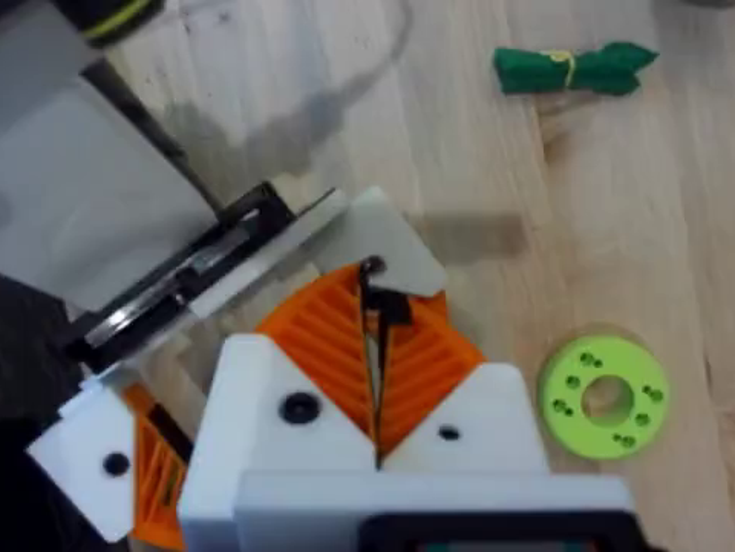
The surface at [198, 313] sits 209 mm from the camera.
Looking at the surface at [357, 63] and the surface at [423, 312], the camera sits closer to the surface at [423, 312].
Measured point to point, the surface at [562, 295] and the surface at [357, 63] are 221 mm apart.
distance from the surface at [158, 97] to the surface at [654, 71] is roughly 348 mm
From where the picture was taken, the surface at [158, 97] is about 390 mm away.
